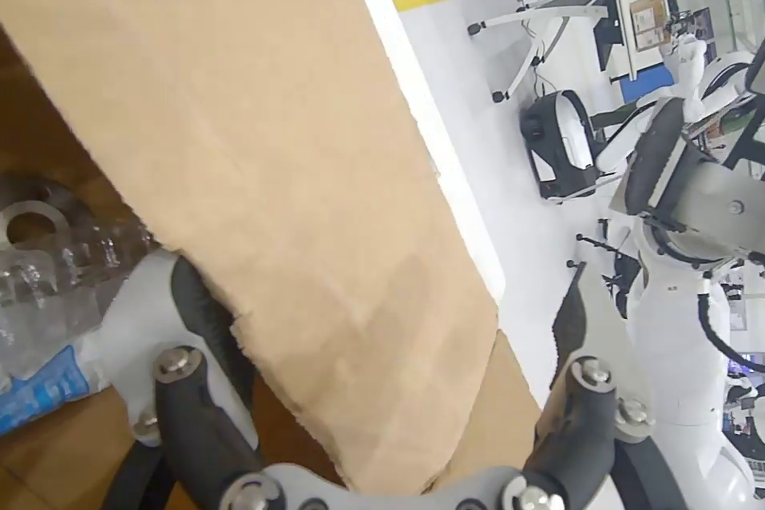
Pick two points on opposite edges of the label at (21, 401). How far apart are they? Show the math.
Actual size: about 1.7 cm
Endpoints: (11, 381), (30, 419)
Size in pixels = sqrt((30 - 11)^2 + (419 - 381)^2) = 42 px
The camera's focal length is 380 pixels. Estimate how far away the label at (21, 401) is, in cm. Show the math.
Depth = focal length * actual size / size in pixels = 380 * 1.7 / 42 = 15.4 cm
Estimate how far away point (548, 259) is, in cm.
269.9
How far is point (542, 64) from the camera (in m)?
2.95
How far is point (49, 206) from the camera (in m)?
0.17
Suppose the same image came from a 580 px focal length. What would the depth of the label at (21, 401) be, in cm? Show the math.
Depth = focal length * actual size / size in pixels = 580 * 1.7 / 42 = 23.5 cm
